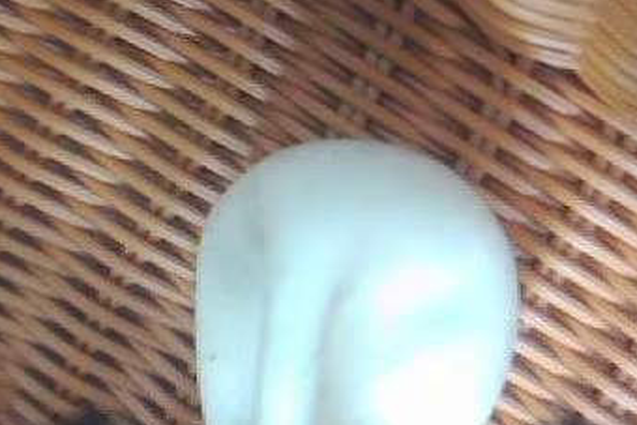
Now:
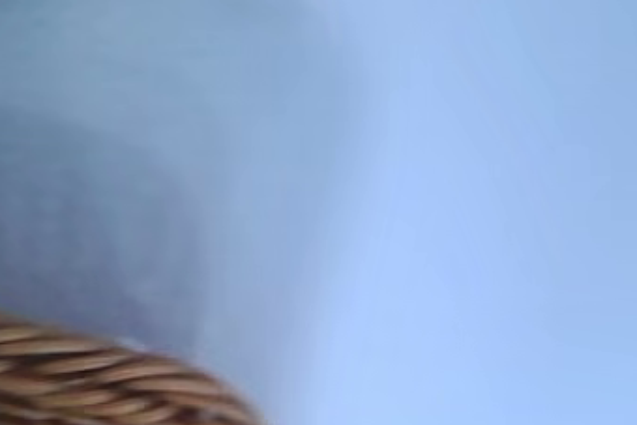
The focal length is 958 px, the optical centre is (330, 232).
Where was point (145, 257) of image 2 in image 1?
out of view
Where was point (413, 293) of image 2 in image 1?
out of view
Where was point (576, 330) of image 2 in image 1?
out of view
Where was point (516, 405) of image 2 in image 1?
out of view
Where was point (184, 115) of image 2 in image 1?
out of view
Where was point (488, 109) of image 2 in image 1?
out of view
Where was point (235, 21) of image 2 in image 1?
out of view
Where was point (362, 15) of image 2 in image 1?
out of view
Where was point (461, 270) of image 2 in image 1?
out of view
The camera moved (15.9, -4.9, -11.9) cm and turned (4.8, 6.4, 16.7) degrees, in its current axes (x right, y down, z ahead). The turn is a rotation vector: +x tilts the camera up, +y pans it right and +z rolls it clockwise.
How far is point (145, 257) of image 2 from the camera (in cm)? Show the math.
In image 1: out of view, so can't triangulate
Estimated depth ~ 30.0 cm
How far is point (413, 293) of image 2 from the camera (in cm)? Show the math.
In image 1: out of view, so can't triangulate
Estimated depth ~ 30.1 cm
